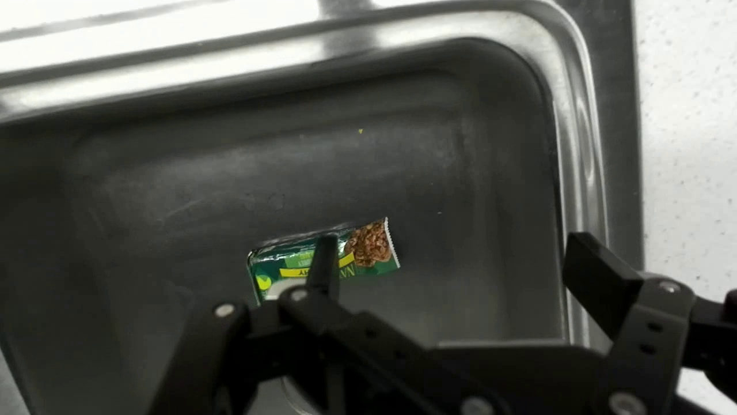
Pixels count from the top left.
Range to the bar at column 369, row 245 (mm)?
Answer:
377 millimeters
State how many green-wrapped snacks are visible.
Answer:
Just one.
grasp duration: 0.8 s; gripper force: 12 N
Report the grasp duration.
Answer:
0.8 s
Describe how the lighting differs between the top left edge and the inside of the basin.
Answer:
The top left edge is bright with glare, while the inside of the basin is much darker.
In the actual world, the bar at column 369, row 245 is how far from the surface at column 144, row 313 (mm)?
Answer:
219 millimeters
Report the point-to-point distance between the surface at column 262, row 46 and the surface at column 92, row 394. Report lengths in mm.
Answer:
300 millimeters
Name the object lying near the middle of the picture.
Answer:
It is a granola bar in a green wrapper.
Which sits further from the lens, the surface at column 585, row 26 or the surface at column 92, row 394?
Answer:
the surface at column 92, row 394
